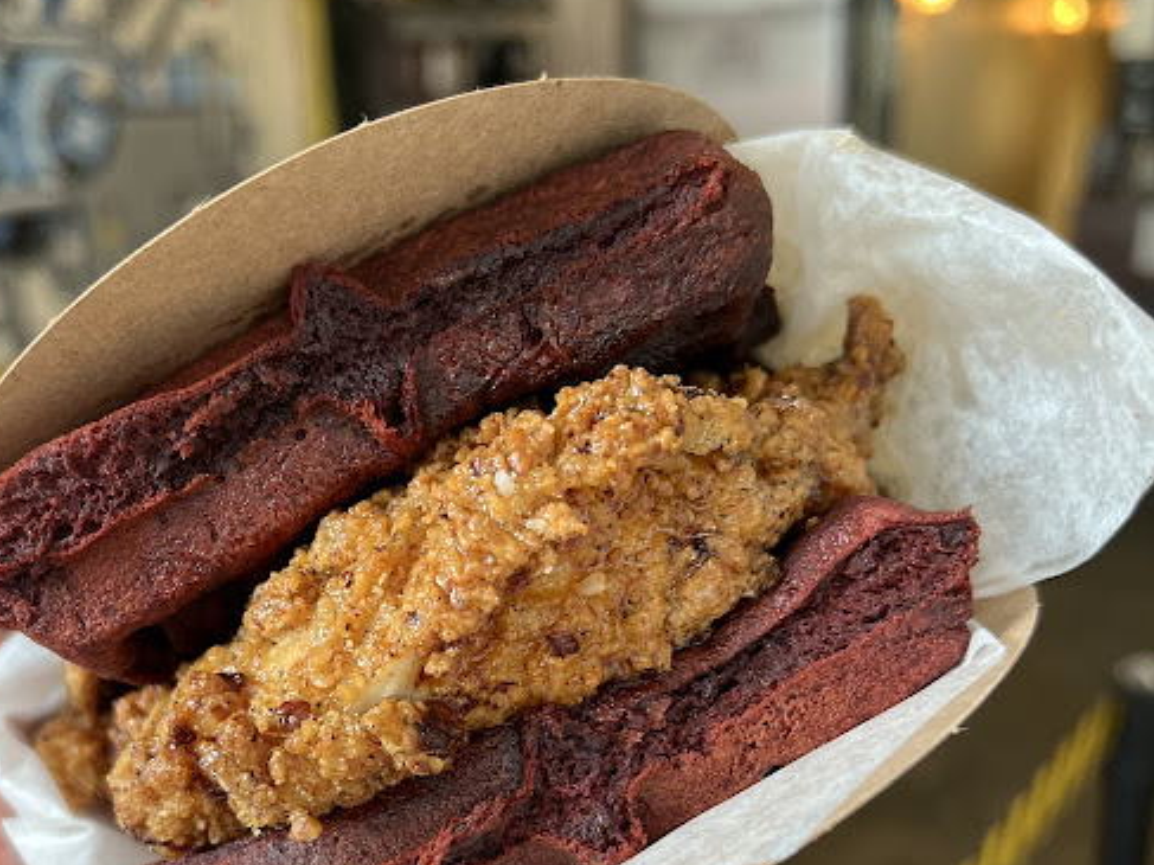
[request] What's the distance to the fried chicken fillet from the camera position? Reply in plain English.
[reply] Roughly 21.7 centimeters from the viewpoint.
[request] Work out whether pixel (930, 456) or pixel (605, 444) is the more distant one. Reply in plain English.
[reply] That would be pixel (930, 456).
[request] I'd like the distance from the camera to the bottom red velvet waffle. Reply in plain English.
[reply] That's 22.8 centimeters.
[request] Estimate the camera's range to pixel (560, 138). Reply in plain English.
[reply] Roughly 22.7 centimeters from the viewpoint.
